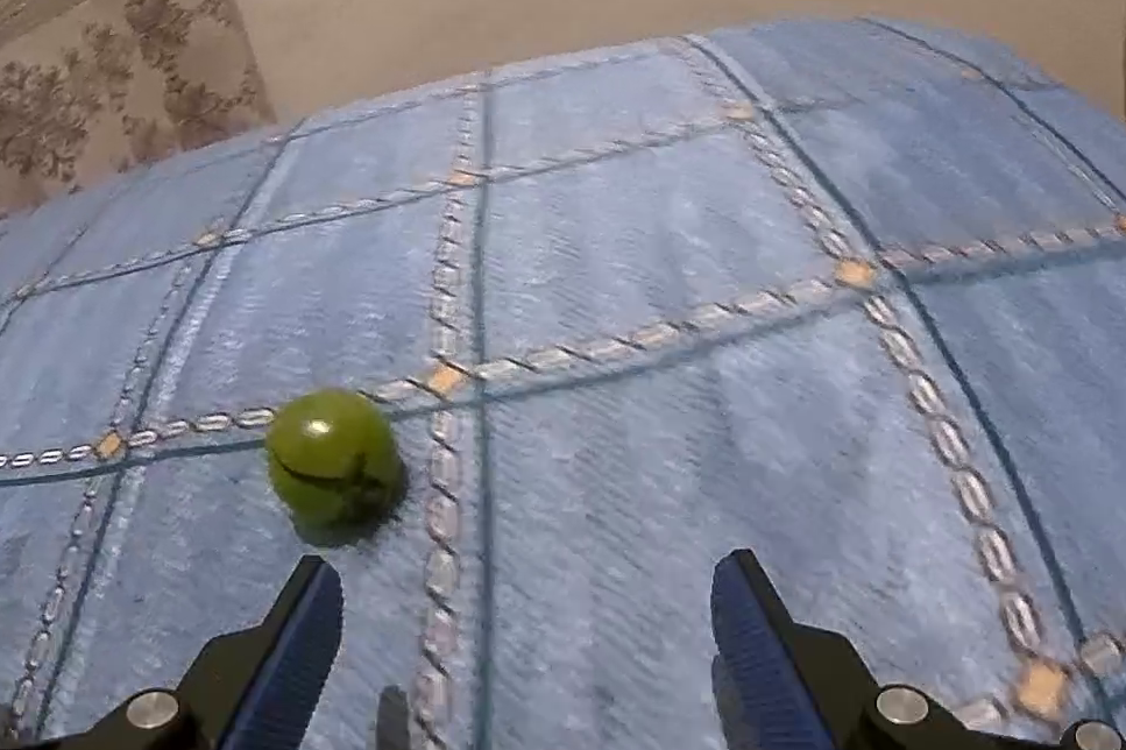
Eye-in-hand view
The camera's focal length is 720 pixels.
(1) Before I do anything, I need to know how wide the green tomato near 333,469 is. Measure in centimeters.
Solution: 3.3 cm
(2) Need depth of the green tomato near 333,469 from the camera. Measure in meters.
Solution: 0.164 m
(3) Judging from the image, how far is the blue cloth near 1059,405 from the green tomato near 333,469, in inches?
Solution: 7.2 in
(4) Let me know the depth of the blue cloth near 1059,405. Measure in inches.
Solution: 5.8 in
